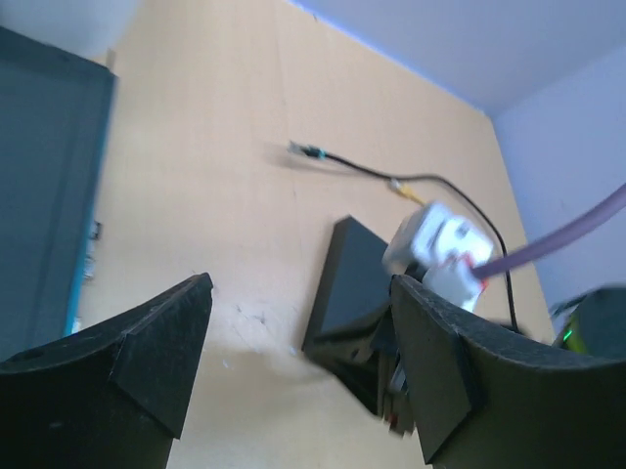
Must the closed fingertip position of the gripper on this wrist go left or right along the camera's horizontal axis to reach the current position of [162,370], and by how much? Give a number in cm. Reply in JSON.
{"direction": "left", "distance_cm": 3.6}

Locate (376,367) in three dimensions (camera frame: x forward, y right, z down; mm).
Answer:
(234, 37, 78)

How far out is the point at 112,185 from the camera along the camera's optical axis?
0.997 ft

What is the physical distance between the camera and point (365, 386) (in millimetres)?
268

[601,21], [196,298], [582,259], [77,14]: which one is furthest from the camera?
[582,259]

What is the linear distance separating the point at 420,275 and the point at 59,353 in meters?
0.142

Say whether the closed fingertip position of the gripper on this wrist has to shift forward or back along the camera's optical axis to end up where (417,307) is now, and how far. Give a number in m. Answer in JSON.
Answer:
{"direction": "back", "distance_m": 0.036}

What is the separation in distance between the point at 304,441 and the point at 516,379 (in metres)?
0.325

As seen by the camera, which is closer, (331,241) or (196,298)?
(196,298)

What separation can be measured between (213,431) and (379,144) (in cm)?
42.6

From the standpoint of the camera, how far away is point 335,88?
533 mm

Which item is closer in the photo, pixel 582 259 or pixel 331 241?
pixel 331 241

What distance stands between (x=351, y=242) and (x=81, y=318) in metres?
0.260

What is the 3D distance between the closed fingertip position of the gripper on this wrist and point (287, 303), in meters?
0.229

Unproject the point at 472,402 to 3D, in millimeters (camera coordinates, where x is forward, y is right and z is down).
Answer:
(75, 31, 32)

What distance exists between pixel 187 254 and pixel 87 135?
0.116 metres

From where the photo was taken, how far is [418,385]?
11.4 centimetres

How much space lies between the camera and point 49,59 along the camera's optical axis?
0.856ft

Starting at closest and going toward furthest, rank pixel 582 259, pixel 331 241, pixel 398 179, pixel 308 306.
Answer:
pixel 308 306 → pixel 331 241 → pixel 398 179 → pixel 582 259

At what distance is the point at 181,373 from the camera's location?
0.118m

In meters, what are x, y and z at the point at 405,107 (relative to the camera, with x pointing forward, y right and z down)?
(0.640, 0.150, -0.222)

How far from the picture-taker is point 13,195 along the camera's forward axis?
0.225 meters

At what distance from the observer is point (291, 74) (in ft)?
1.583

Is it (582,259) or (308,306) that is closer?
(308,306)

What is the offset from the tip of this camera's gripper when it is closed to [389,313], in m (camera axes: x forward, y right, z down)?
(0.093, 0.053, 0.030)

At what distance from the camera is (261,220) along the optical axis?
0.385m

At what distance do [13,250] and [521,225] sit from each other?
0.846 metres
